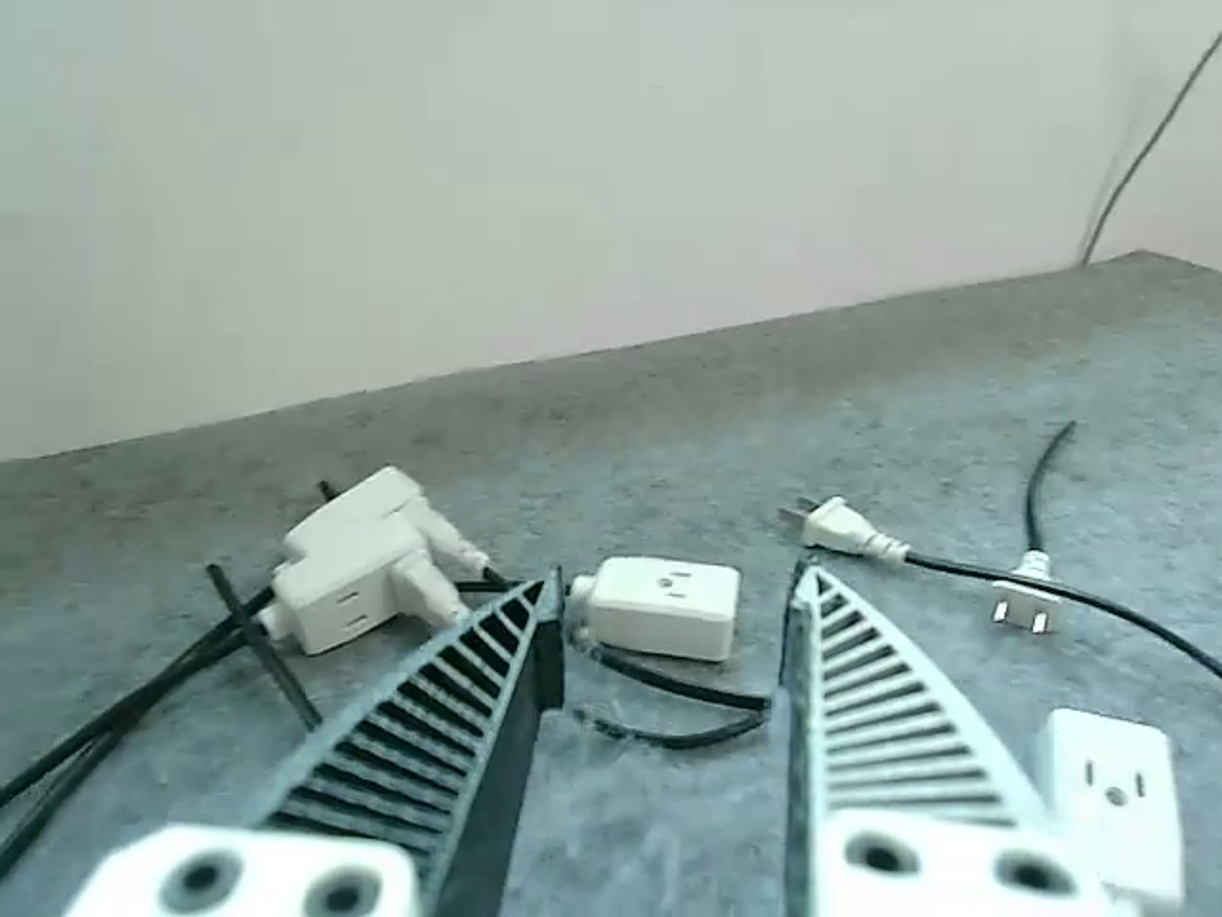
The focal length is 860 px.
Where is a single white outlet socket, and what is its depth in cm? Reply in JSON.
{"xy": [661, 600], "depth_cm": 29.1}
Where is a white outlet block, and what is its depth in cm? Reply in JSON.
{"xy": [361, 562], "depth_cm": 30.6}
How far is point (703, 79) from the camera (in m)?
0.494
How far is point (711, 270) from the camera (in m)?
0.549
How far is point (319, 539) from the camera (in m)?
0.321
